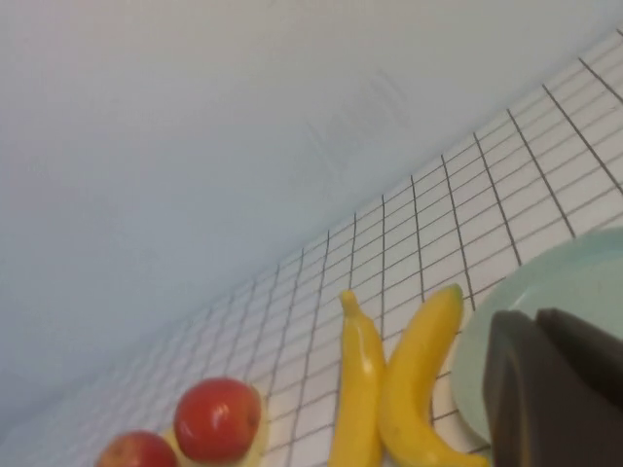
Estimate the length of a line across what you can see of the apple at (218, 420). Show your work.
Actual size ≈ 7.4 cm
Edges: (176, 412), (257, 428)
Size in pixels = sqrt((257 - 176)^2 + (428 - 412)^2) = 83 px
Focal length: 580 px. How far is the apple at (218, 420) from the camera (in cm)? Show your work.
Distance from the camera = focal length * actual size / size in pixels = 580 * 7.4 / 83 = 51.7 cm
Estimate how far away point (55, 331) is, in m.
0.872
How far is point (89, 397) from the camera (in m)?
0.785
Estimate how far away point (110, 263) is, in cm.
82.0
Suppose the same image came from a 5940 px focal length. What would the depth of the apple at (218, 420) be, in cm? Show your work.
Distance from the camera = focal length * actual size / size in pixels = 5940 * 7.4 / 83 = 529.6 cm
